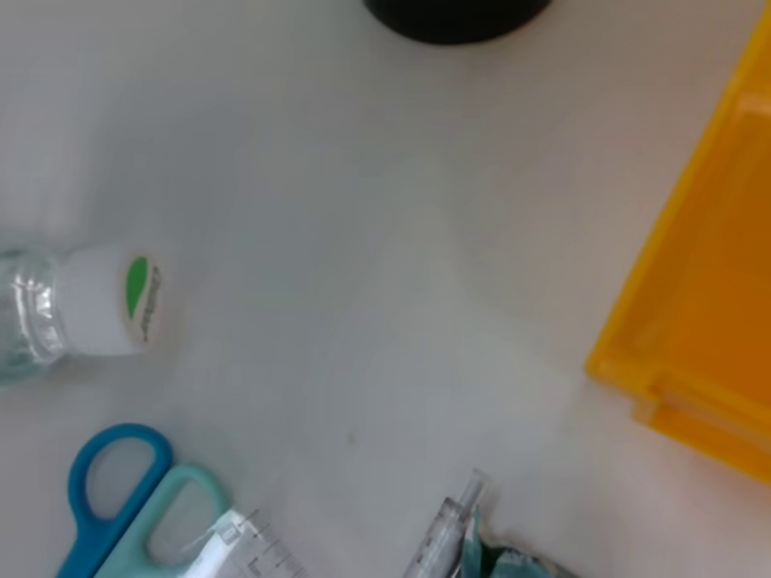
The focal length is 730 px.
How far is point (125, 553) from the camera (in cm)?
21.6
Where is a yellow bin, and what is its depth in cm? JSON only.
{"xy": [683, 343], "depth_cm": 21.4}
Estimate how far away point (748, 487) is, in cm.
20.3
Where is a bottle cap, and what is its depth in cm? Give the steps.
Position in the image: (109, 285)
Edges: (109, 247), (109, 354)
Apparent size = 354 - 247 = 107 px
True size ≈ 3.0 cm
Distance = focal length * true size / apparent size = 730 * 3.0 / 107 = 20.5 cm
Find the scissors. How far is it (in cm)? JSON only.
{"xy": [109, 550], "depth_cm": 21.8}
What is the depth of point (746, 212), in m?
0.22
